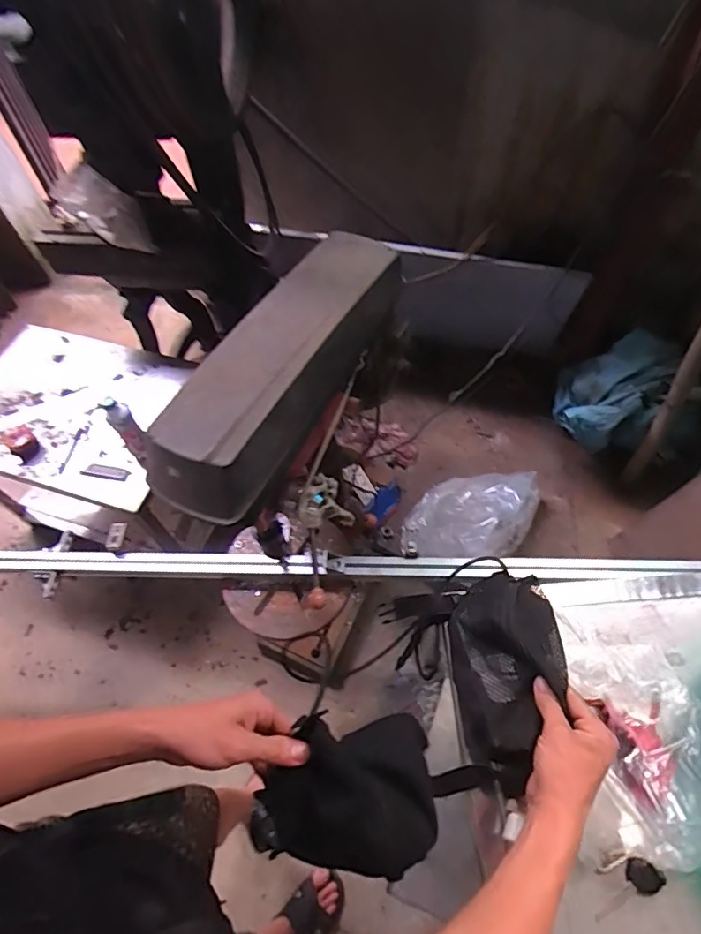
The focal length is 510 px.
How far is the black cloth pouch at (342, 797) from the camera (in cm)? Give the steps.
Opposite edges: (250, 822), (437, 822)
Actual size ≈ 16.9 cm
Size in the image = 437 − 250 = 187 px
Distance from the camera = focal length × actual size ÷ size in the image = 510 × 16.9 ÷ 187 = 46.1 cm
